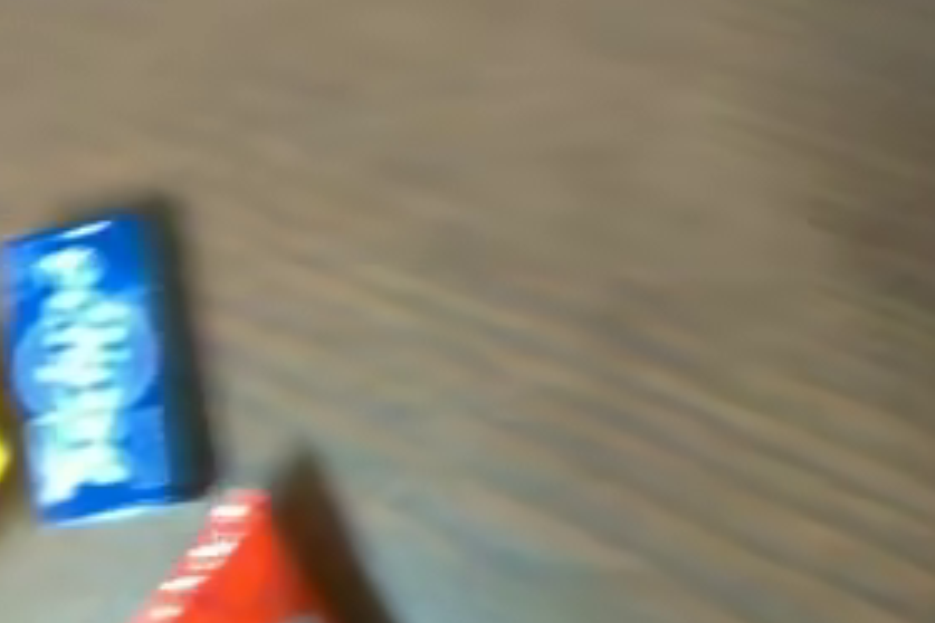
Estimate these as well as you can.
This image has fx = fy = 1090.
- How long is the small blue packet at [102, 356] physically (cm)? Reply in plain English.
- Somewhere around 8 cm.
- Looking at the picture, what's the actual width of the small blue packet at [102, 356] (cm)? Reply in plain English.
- roughly 5 cm
